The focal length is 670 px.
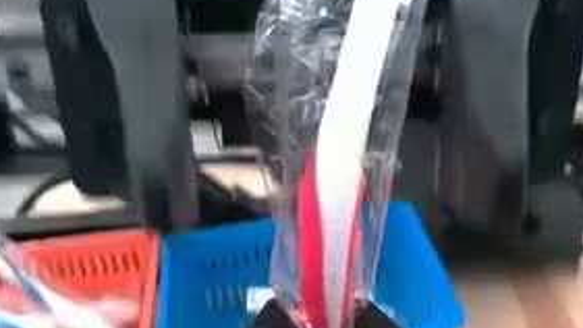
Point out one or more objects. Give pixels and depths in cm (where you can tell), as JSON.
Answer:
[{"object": "blue bin", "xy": [370, 285]}, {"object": "white-and-red stick", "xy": [343, 148], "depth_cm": 9.3}]

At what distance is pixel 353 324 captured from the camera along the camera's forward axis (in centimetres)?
9.2

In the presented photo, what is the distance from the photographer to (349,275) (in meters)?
0.09

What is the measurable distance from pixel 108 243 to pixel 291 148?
1.116 feet

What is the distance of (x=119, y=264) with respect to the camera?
416 millimetres

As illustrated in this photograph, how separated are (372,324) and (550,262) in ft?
1.23

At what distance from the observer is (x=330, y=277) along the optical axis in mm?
92

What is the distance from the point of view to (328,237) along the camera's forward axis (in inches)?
3.62

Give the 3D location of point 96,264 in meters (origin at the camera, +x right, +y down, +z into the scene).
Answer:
(-0.123, 0.063, 0.416)

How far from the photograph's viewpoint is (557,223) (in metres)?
0.43

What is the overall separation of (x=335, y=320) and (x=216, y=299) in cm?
33.2

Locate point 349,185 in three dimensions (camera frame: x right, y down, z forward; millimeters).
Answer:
(8, 3, 93)

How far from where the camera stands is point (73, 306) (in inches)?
14.78

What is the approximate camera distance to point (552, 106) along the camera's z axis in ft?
0.47
